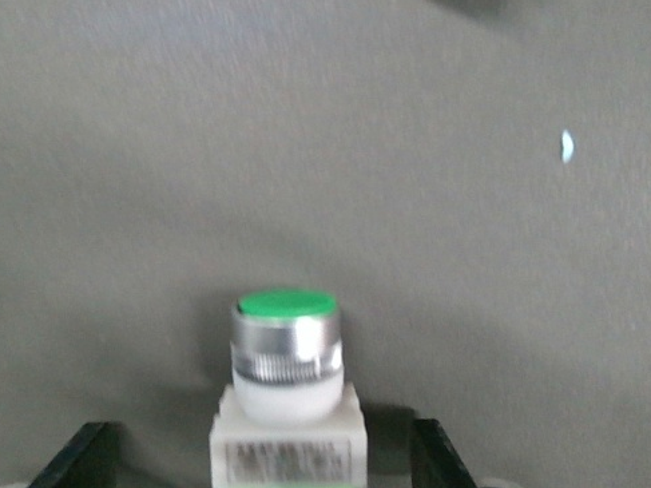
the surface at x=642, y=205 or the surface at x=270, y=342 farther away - the surface at x=642, y=205
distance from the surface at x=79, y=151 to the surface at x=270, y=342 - 72mm
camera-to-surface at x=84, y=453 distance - 128mm
